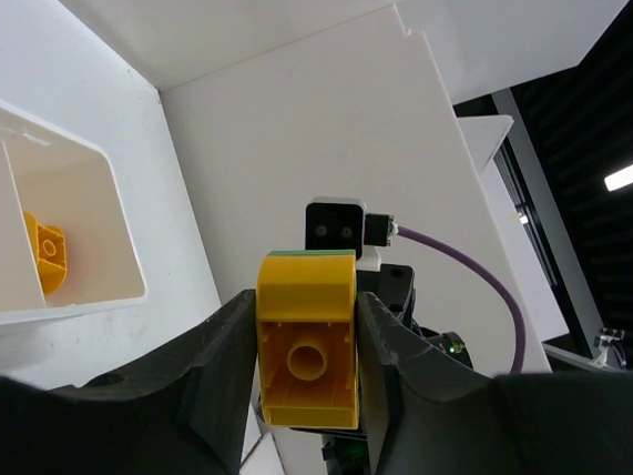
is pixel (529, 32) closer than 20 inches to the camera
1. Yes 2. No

2

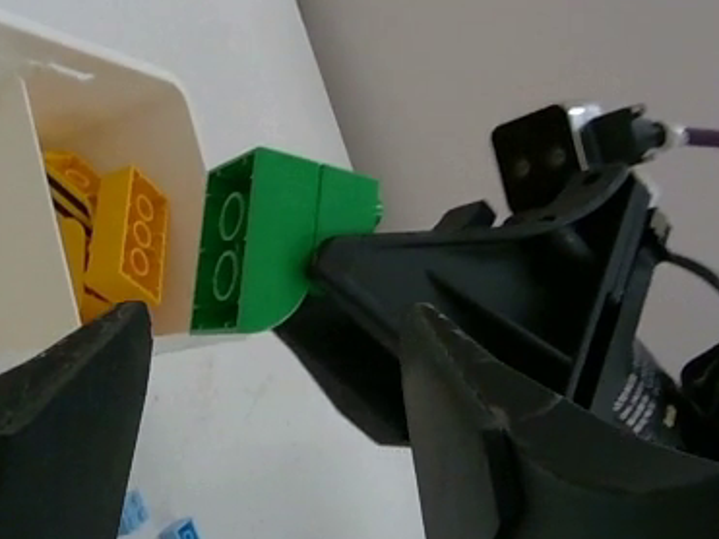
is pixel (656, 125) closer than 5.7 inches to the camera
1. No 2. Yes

1

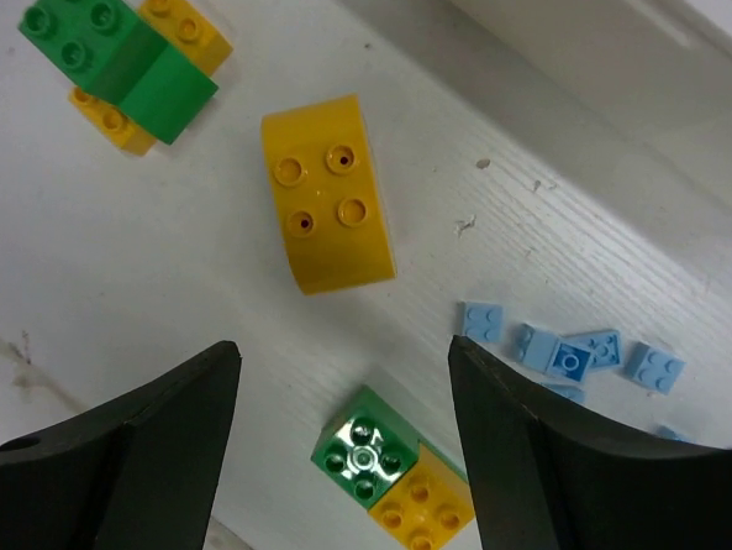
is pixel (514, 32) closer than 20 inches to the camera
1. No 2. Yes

2

